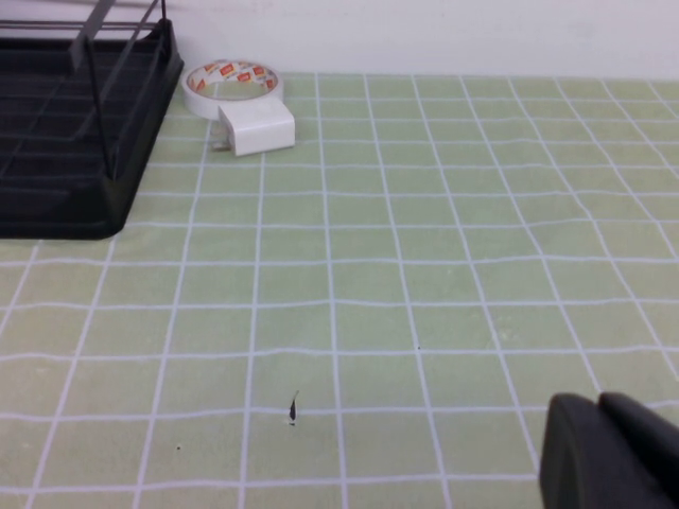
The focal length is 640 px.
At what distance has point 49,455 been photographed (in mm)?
315

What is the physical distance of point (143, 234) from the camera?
44.3 cm

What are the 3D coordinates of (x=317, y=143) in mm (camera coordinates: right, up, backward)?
(-17, 106, -545)

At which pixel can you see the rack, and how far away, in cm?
[74, 159], 44.7 cm

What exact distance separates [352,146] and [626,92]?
0.978 feet

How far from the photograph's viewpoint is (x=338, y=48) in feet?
2.101

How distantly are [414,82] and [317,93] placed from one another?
0.101 meters

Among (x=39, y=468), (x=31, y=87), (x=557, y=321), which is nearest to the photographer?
(x=39, y=468)

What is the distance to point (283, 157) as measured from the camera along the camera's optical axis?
52.6 centimetres

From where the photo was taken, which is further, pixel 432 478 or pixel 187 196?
pixel 187 196

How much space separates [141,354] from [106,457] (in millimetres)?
65

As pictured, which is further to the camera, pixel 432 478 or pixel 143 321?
pixel 143 321

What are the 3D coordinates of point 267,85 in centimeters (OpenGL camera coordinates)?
(-6.5, 17.1, -60.1)

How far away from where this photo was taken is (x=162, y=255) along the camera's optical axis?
429mm

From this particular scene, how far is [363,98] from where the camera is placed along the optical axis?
61.1 centimetres

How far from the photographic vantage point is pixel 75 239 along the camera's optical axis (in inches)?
17.11

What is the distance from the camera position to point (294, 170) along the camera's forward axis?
512 mm

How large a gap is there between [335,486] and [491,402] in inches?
3.90
